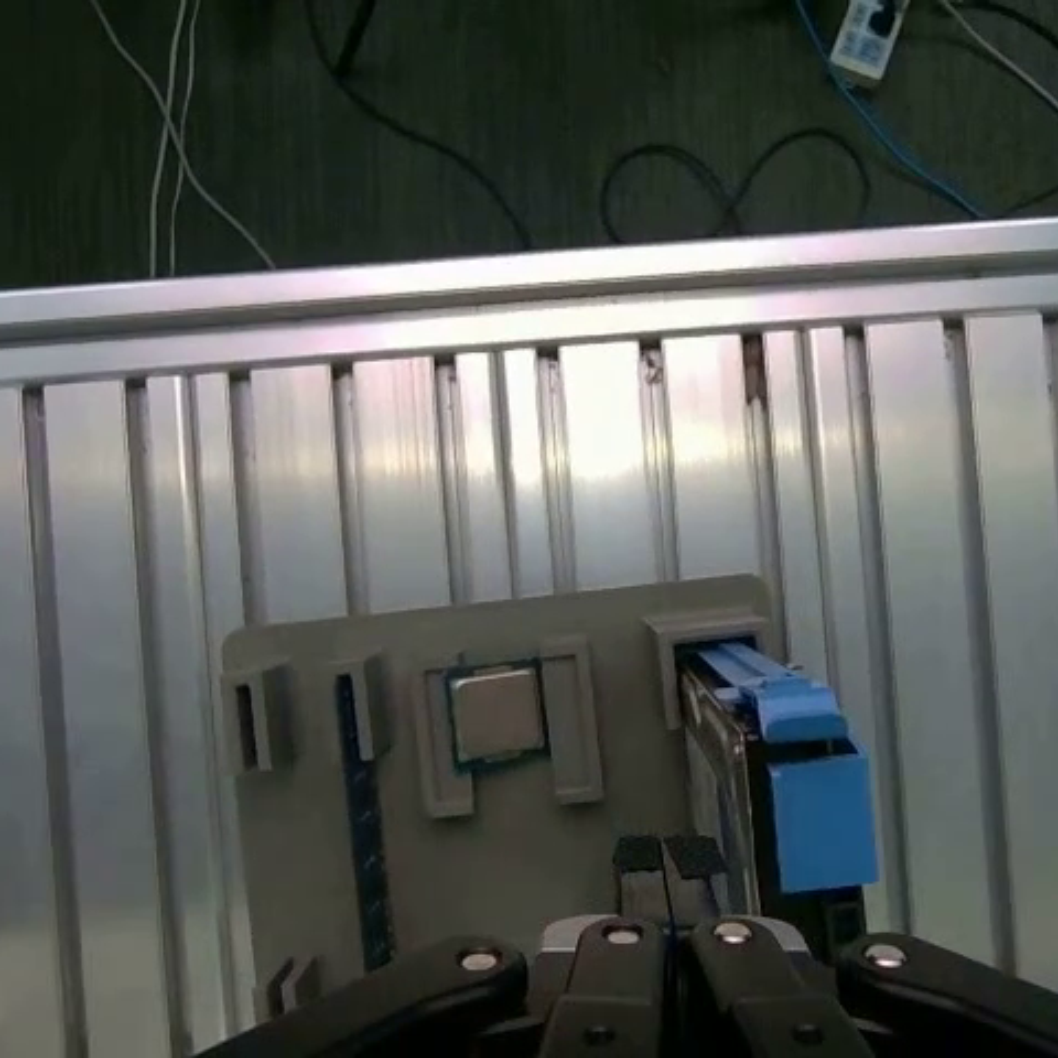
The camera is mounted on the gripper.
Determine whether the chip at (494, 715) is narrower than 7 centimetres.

Yes.

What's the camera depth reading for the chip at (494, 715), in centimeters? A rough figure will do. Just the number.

32

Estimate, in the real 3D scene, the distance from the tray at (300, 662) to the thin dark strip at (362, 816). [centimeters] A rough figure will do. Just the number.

6

